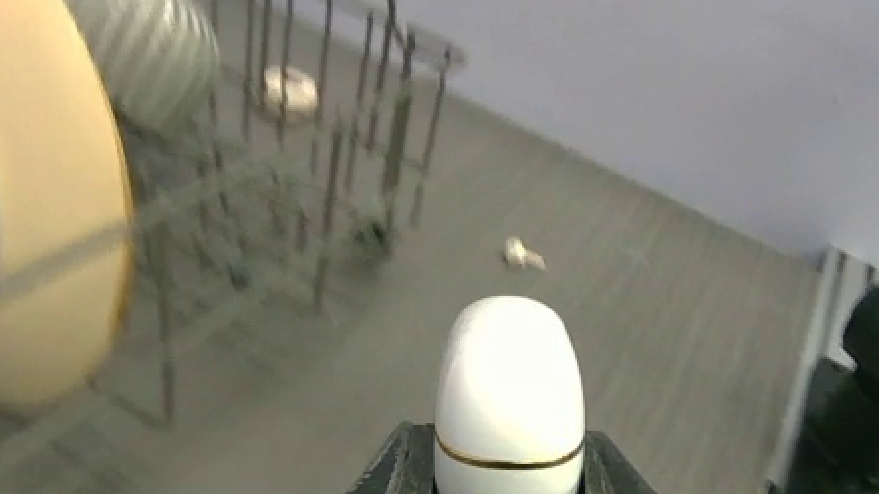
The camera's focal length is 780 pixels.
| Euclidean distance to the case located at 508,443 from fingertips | 4.2 centimetres. |
